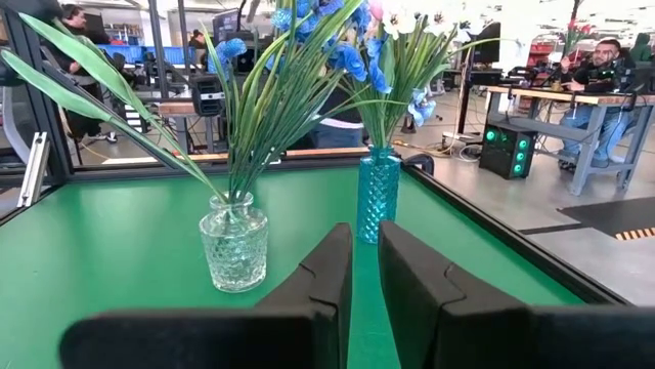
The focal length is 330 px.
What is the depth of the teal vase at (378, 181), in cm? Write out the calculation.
Physical size ≈ 13.0 cm
Opposite edges: (374, 244), (381, 148)
Size in pixels = sqrt((381 - 374)^2 + (244 - 148)^2) = 96 px
Distance = focal length * physical size / size in pixels = 330 * 13.0 / 96 = 44.7 cm
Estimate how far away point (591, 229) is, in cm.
227.0
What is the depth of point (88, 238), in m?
0.461
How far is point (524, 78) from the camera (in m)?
3.425
